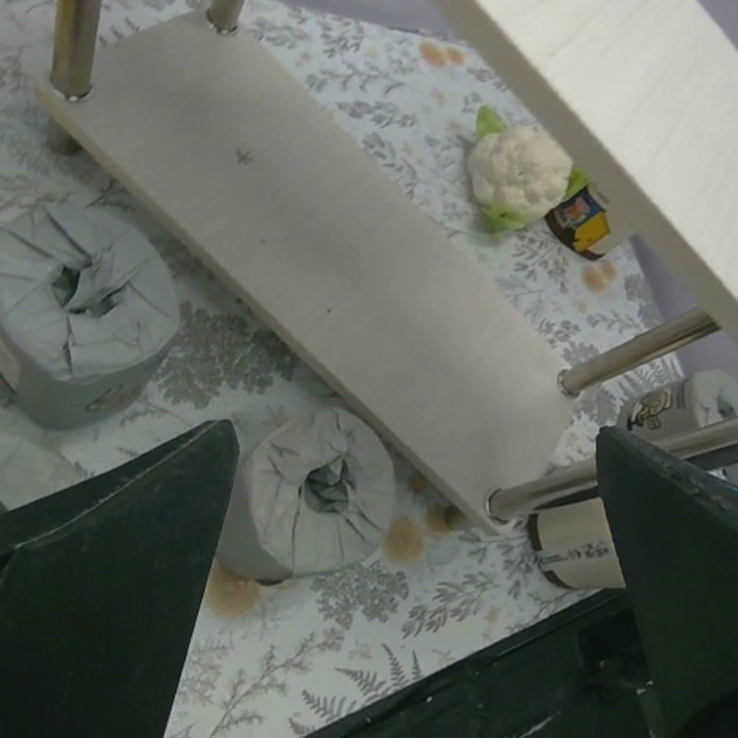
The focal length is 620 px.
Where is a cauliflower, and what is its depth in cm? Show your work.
Pixel: (521, 171)
Edges: (478, 115), (545, 211)
Size in the image = sqrt((545 - 478)^2 + (211 - 115)^2) = 117 px
True size: about 14.0 cm
Distance = focal length * true size / size in the image = 620 * 14.0 / 117 = 74.2 cm
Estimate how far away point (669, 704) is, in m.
0.107
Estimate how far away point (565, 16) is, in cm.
27.7
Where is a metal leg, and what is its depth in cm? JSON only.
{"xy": [693, 327], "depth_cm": 48.4}
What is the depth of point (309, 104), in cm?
56.2
